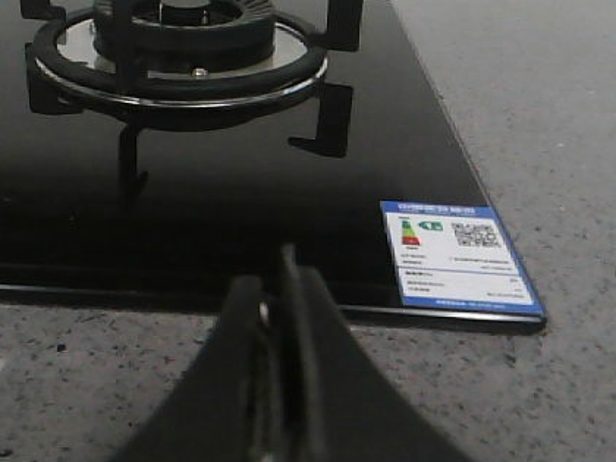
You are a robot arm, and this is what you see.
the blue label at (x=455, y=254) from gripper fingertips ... 16.3 centimeters
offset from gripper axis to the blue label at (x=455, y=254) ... 6.6 centimeters to the right, then 6.4 centimeters down
